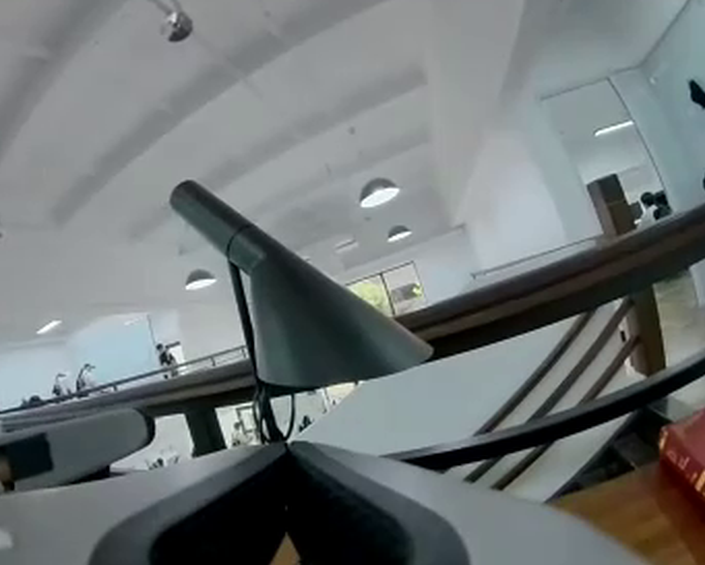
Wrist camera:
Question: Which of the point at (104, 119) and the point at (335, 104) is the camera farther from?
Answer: The point at (335, 104)

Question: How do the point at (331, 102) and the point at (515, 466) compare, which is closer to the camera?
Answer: The point at (515, 466)

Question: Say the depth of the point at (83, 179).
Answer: 3.17 m

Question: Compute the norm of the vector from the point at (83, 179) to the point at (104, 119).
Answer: 1.21 m

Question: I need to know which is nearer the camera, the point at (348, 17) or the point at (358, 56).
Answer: The point at (348, 17)

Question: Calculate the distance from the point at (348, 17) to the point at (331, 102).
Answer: 1.36 m

